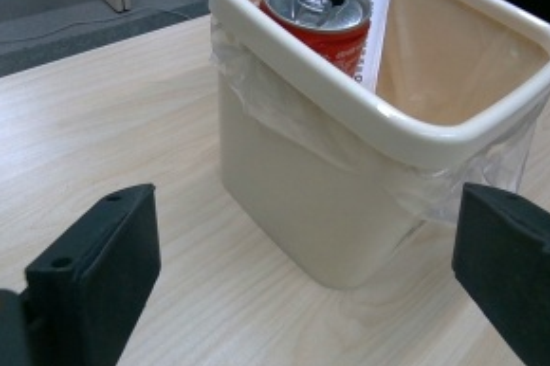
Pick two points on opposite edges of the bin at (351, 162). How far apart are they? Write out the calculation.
Actual size ≈ 17.8 cm
Edge pixels: (219, 120), (533, 120)
Size in the image = 533 - 219 = 314 px
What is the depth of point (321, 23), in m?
0.193
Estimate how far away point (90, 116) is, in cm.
34.4
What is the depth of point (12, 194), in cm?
28.5
